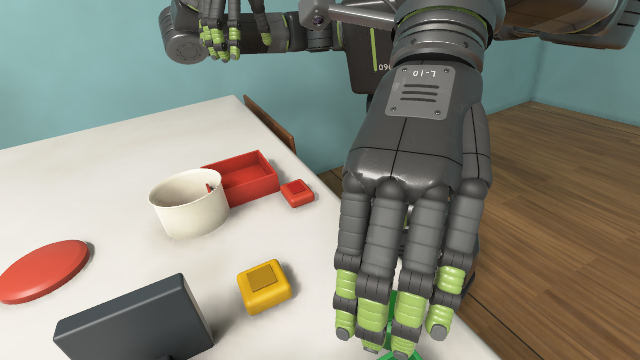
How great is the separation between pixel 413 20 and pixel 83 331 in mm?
320

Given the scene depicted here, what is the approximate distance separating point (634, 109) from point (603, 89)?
0.230 m

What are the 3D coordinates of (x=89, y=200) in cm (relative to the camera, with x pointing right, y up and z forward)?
(-41.7, -3.7, 57.2)

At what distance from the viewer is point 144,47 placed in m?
1.394

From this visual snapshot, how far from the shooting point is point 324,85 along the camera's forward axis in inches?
72.67

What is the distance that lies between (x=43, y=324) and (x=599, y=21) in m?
0.669

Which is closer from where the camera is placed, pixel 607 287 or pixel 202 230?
pixel 202 230

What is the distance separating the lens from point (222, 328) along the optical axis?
1.044ft

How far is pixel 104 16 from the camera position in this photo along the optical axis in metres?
1.292

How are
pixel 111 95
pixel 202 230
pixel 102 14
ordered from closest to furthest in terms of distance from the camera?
pixel 202 230 < pixel 102 14 < pixel 111 95

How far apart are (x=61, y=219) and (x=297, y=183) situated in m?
0.402

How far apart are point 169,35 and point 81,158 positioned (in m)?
0.364

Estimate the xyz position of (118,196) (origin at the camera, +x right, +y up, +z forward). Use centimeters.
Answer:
(-36.4, -3.0, 57.2)

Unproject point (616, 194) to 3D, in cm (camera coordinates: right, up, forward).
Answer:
(148.2, -7.2, 158.3)

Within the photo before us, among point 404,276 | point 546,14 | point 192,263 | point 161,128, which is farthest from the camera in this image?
point 161,128

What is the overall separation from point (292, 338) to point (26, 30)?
1598 mm

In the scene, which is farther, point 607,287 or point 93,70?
point 93,70

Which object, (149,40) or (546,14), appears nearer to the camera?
(546,14)

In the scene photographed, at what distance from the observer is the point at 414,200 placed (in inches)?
6.37

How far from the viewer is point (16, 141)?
52.86 inches

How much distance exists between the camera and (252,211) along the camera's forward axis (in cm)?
48.4

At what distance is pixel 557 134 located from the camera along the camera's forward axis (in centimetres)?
217.3

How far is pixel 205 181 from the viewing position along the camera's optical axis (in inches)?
19.82
